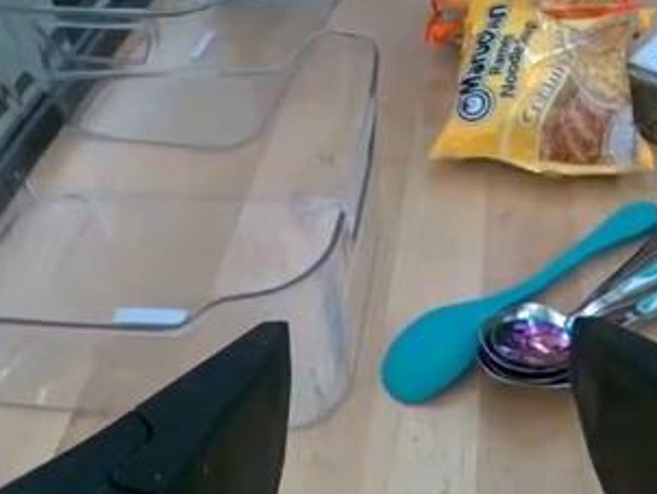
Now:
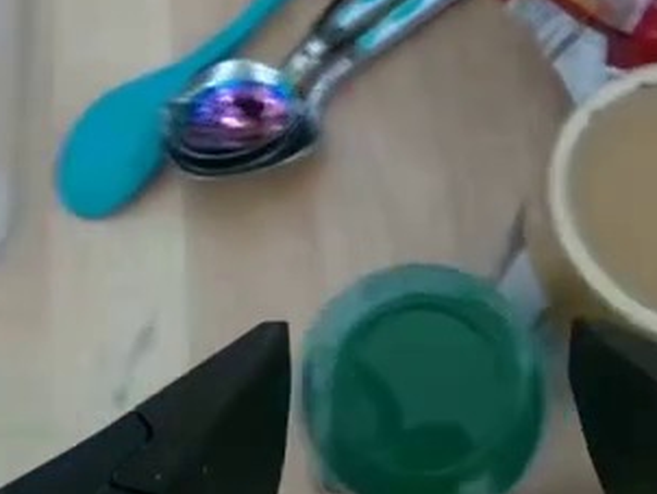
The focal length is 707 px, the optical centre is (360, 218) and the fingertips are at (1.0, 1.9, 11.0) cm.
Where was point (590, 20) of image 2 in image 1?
out of view
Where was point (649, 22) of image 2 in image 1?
out of view
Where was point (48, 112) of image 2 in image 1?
[383, 317]
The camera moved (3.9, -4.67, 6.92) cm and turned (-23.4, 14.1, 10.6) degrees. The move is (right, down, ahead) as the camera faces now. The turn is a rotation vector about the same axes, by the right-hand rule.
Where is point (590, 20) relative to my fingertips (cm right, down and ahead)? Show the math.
Same point in image 1: out of view, so can't triangulate
Estimated depth: about 20.3 cm
Right of the camera = (x - centre x) * depth / focal length = (590 - 360) * 20.3 / 707 = 6.6 cm
Down from the camera = (y - centre y) * depth / focal length = (20 - 218) * 20.3 / 707 = -5.7 cm
Offset = (right, down, depth) - fingertips = (6.6, -5.7, 20.3) - (1.0, 1.9, 11.0) = (5.6, -7.6, 9.3) cm
Between the fingers? no
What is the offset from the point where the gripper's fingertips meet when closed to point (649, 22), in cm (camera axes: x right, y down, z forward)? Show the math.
Same point in image 1: out of view, so can't triangulate
Estimated depth: about 19.2 cm
Right of the camera = (x - centre x) * depth / focal length = (649 - 360) * 19.2 / 707 = 7.8 cm
Down from the camera = (y - centre y) * depth / focal length = (22 - 218) * 19.2 / 707 = -5.3 cm
Offset = (right, down, depth) - fingertips = (7.8, -5.3, 19.2) - (1.0, 1.9, 11.0) = (6.8, -7.2, 8.2) cm
Between the fingers? no
